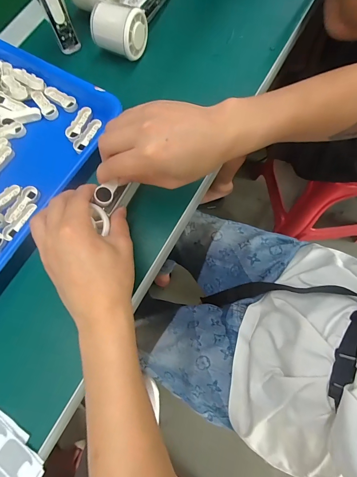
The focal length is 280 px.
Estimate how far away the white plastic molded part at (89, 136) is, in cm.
36.4
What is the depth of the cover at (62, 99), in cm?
38.1
